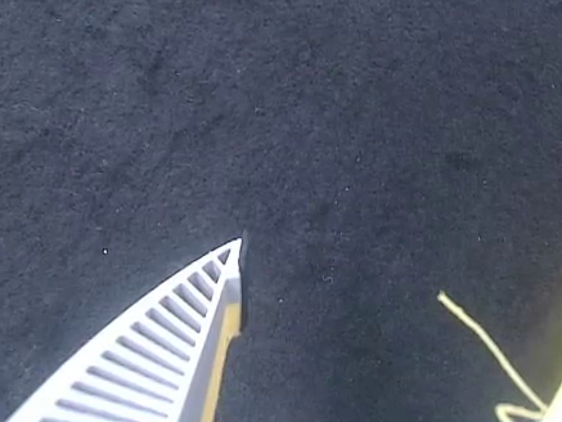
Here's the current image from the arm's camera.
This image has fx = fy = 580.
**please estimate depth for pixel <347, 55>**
Roughly 23.7 centimetres

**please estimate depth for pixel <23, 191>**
Roughly 20.2 centimetres

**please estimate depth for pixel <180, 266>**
Roughly 19.7 centimetres

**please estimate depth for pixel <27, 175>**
Roughly 20.4 centimetres

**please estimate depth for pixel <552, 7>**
Roughly 26.0 centimetres

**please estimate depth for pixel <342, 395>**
Roughly 18.7 centimetres

